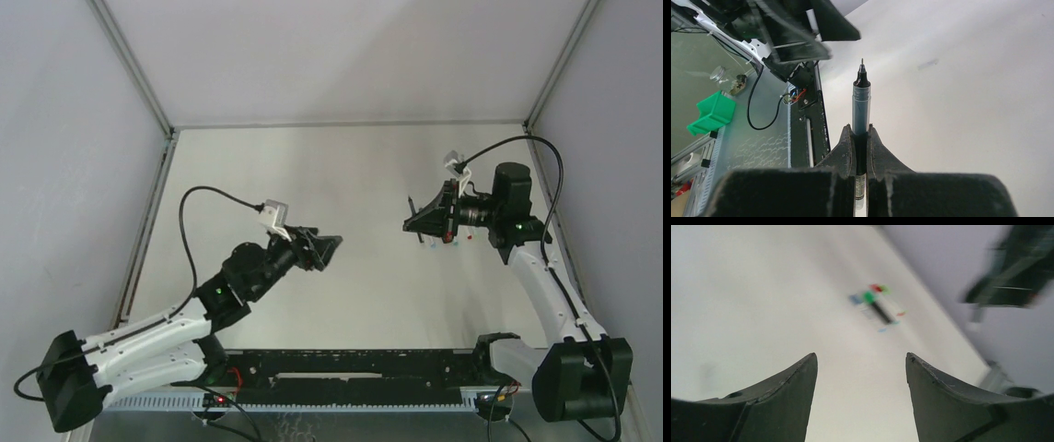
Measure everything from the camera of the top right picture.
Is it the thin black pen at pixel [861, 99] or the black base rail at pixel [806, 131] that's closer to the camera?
The thin black pen.
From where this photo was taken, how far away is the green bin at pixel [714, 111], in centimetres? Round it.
Roughly 72 centimetres.
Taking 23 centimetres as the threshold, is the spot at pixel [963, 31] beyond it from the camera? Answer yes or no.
Yes.
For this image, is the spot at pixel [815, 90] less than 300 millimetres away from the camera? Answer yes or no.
No.
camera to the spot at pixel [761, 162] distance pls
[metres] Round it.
Roughly 0.57 metres.
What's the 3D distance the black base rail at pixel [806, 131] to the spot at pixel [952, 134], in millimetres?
Roughly 370 millimetres.
